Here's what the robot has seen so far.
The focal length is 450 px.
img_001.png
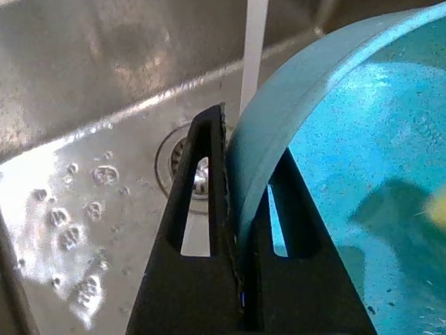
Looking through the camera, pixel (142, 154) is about 51 centimeters away.
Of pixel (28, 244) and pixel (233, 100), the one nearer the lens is pixel (28, 244).
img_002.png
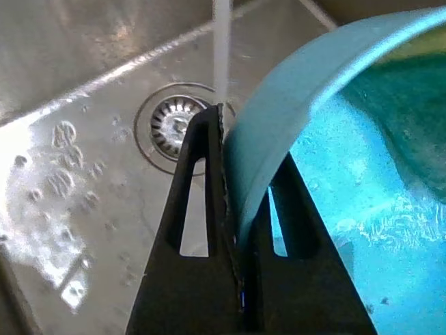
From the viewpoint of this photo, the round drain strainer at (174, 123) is 50 centimeters away.
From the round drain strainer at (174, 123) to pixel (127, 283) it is 18 centimeters.
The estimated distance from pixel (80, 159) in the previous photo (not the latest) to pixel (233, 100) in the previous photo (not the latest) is 20 centimeters.
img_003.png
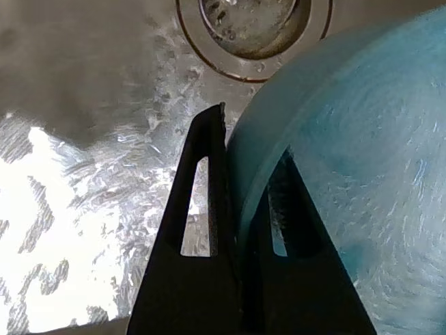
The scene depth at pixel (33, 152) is 27 centimeters.
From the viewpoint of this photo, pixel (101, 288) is 30 centimeters away.
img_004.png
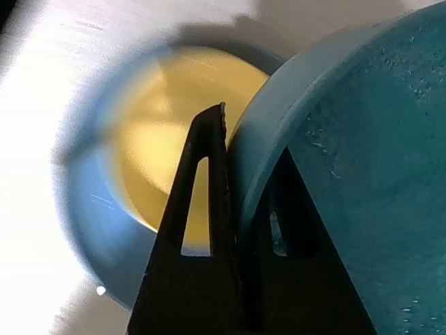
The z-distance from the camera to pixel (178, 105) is 30 centimeters.
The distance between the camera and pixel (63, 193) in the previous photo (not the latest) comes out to 28 centimeters.
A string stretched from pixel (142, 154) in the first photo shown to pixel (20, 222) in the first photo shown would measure 15 centimeters.
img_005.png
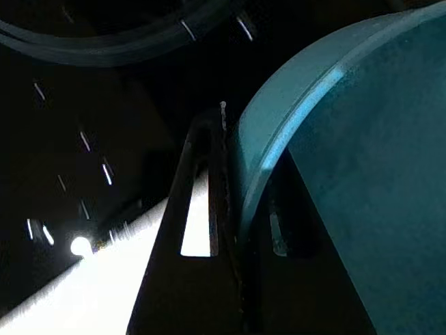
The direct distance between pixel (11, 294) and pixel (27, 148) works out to 8 centimeters.
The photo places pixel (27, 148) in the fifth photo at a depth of 22 centimeters.
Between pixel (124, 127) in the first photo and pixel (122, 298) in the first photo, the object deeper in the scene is pixel (124, 127) in the first photo.
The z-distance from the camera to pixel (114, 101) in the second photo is 50 centimeters.
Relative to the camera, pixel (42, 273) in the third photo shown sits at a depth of 29 centimeters.
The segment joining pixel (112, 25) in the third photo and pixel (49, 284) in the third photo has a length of 17 centimeters.
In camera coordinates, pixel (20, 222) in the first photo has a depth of 47 centimeters.
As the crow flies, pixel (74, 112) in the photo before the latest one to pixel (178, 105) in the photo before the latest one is 8 centimeters.
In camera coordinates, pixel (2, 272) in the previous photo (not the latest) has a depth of 32 centimeters.
